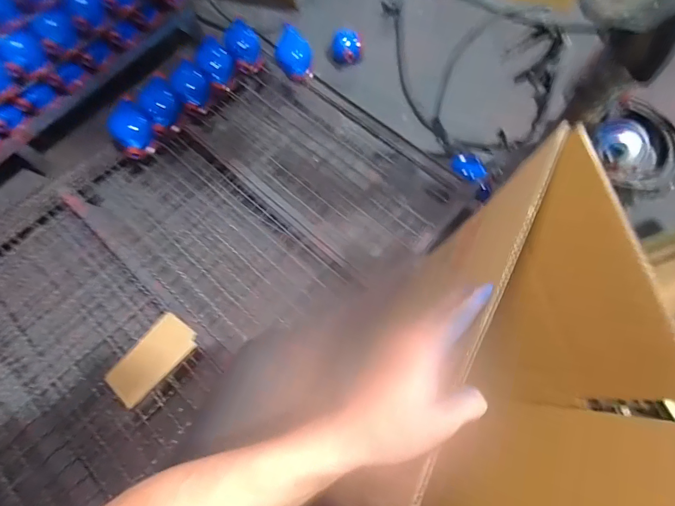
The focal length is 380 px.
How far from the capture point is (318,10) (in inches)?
45.24

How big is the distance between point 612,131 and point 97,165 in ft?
3.146

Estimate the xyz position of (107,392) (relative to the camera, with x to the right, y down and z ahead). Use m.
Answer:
(-0.424, 0.256, 0.704)

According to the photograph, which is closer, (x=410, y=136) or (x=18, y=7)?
(x=18, y=7)

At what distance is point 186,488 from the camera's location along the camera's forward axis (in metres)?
0.281

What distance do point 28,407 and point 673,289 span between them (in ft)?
3.771

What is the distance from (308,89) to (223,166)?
0.905ft

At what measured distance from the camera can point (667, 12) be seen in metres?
0.323

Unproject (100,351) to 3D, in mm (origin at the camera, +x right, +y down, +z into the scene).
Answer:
(-488, 202, 786)

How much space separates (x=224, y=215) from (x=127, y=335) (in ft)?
1.044

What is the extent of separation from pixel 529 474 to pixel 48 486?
2.393 ft

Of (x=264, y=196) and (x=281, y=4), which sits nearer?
(x=264, y=196)

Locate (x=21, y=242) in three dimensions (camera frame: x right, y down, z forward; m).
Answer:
(-0.697, -0.023, 0.843)

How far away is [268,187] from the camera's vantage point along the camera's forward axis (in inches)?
34.31

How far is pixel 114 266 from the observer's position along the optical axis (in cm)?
78.1

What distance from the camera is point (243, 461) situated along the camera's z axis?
0.282 meters

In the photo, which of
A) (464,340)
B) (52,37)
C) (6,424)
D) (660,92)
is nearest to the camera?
(464,340)

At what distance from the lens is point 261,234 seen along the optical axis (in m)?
0.831

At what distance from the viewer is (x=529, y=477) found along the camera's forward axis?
1.403 feet

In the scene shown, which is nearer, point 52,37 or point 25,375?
point 25,375

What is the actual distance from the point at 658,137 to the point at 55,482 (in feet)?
3.528

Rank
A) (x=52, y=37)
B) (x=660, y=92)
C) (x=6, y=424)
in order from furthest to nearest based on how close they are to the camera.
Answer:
1. (x=660, y=92)
2. (x=52, y=37)
3. (x=6, y=424)

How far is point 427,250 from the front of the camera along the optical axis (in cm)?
77.3
